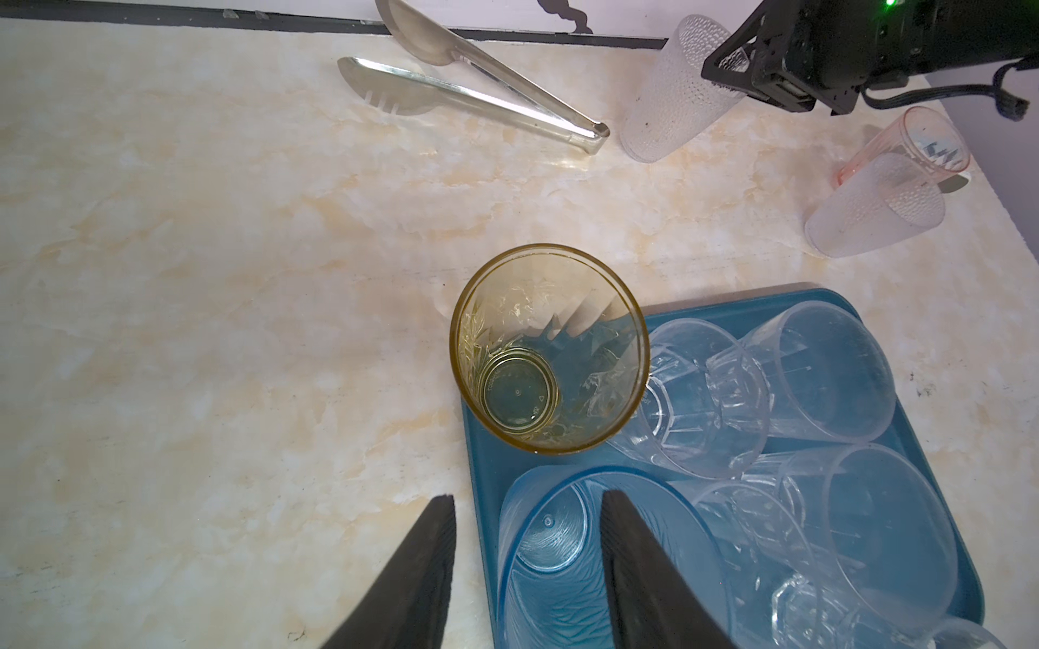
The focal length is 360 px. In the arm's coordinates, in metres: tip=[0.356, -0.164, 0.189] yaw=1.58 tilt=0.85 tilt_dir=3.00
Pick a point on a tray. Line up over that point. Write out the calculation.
Tray: pixel (741, 312)
Spot straight below the gripper: (481, 482)
Gap right in the image ≈ 0.230 m
Gap up in the image ≈ 0.131 m
Image right, in the arm's axes = (cos(yaw), sin(yaw)) = (cos(1.58), sin(1.58)) = (-0.009, 1.000)
Image up, in the arm's axes = (-sin(yaw), cos(yaw)) = (-1.000, -0.009)
Move = gap right · image right + gap up · image up = 0.230 · (-0.009, 1.000) + 0.131 · (-1.000, -0.009) = (-0.133, 0.229) m
Target = tip + move = (0.356, -0.164) + (-0.133, 0.229) = (0.223, 0.065) m
Distance to move = √((-0.133)² + 0.229²) = 0.265 m
Lined up before the move (within 0.02 m)? 0.265 ≥ 0.02, so no
